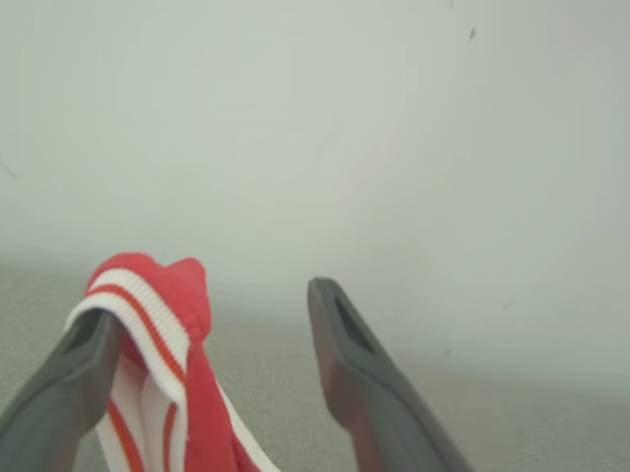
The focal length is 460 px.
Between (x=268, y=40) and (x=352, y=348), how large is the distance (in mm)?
345

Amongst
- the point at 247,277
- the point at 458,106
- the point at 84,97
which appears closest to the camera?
the point at 84,97

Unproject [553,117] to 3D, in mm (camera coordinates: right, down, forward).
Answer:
(197, -101, 435)

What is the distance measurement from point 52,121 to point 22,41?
0.230ft

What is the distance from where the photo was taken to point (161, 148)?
404mm

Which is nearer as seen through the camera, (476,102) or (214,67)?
(214,67)

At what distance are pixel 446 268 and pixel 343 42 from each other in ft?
0.824

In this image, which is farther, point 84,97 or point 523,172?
point 523,172

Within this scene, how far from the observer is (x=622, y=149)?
1.500 feet

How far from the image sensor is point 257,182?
432mm

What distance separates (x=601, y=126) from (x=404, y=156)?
16.4 centimetres

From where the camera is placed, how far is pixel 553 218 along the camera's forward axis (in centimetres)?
48.7

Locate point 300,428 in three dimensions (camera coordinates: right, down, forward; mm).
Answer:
(-9, 116, 277)

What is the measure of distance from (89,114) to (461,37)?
31.8 cm

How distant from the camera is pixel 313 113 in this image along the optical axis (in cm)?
40.8

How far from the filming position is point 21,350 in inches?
9.84

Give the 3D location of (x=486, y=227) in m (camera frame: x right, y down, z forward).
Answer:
(0.160, -0.008, 0.485)

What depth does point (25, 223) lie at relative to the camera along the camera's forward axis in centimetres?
42.6

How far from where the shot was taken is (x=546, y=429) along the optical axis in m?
0.369

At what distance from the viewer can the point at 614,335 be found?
1.890ft

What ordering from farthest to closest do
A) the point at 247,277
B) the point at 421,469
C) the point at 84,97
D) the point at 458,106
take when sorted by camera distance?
the point at 247,277
the point at 458,106
the point at 84,97
the point at 421,469

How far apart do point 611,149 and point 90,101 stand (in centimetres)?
46.0

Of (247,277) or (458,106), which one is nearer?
(458,106)
